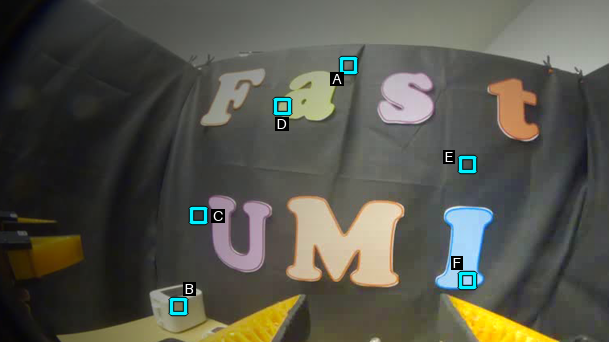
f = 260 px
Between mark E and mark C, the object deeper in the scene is mark C.
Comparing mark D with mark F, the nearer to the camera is mark F.
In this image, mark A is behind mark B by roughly 19 cm.
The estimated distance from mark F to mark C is 101 cm.
